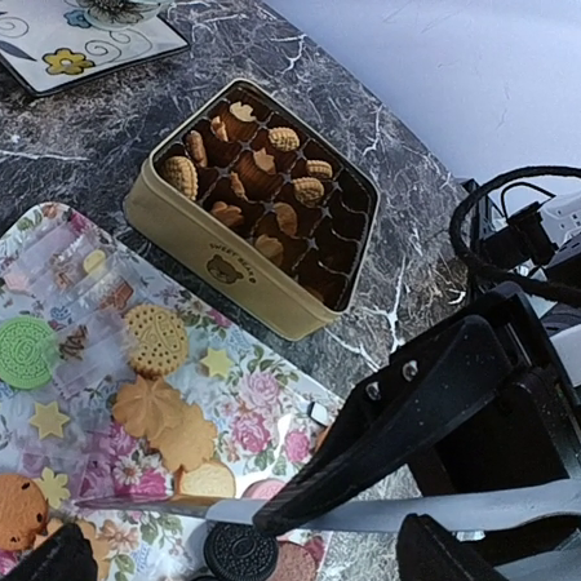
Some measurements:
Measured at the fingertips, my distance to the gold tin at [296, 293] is 23.0 cm.
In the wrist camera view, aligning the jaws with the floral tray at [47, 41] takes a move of 18.4 cm left and 18.2 cm up.
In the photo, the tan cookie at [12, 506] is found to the left of the gripper.
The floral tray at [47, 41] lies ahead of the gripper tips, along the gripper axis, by 34.7 cm.
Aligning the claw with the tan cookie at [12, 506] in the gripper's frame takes 12.4 cm left and 9.1 cm down.
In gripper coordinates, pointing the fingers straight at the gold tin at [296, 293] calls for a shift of 3.7 cm right and 2.7 cm down.
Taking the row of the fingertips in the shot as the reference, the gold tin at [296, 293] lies above it.
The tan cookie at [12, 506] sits 20.1 cm from the camera.
